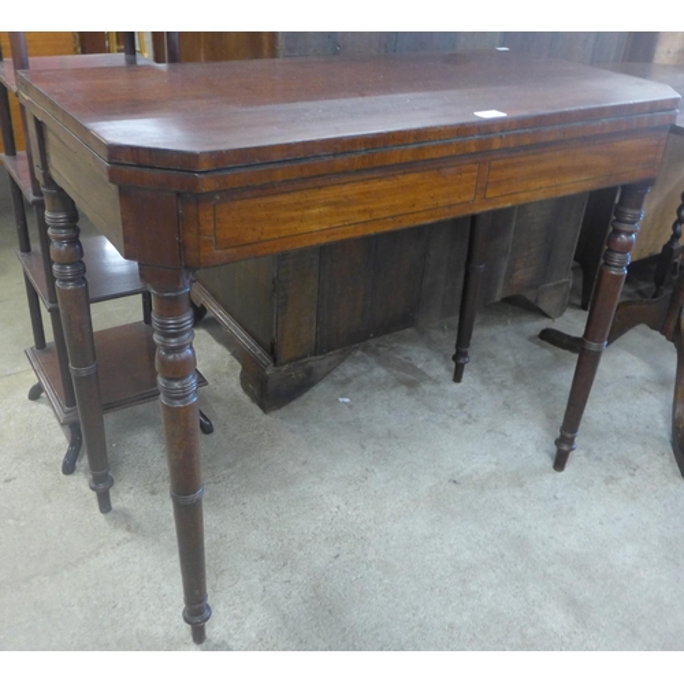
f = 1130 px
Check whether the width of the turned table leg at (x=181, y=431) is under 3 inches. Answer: Yes.
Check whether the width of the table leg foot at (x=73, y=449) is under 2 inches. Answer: Yes.
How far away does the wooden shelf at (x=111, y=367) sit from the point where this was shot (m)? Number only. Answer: 2.209
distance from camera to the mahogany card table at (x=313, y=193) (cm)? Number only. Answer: 159.4
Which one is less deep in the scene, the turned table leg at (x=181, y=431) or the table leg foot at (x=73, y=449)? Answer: turned table leg
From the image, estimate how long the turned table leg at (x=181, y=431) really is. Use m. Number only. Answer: 0.545
